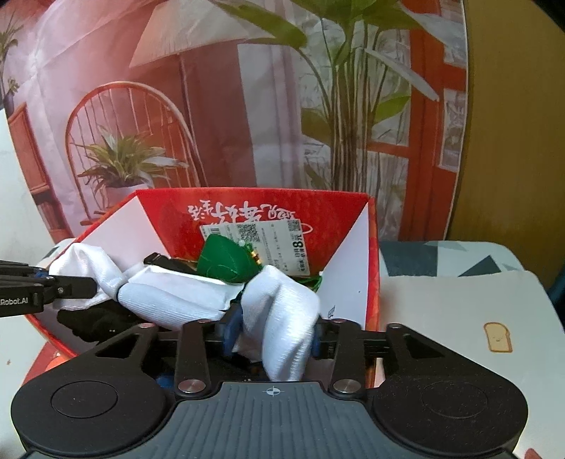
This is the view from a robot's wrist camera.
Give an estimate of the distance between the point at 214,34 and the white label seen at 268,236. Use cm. 35.6
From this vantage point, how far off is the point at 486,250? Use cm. 33.2
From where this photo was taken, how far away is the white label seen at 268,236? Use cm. 29.7
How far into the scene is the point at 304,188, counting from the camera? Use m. 0.487
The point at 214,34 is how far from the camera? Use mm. 328
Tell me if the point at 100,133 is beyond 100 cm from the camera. Nope
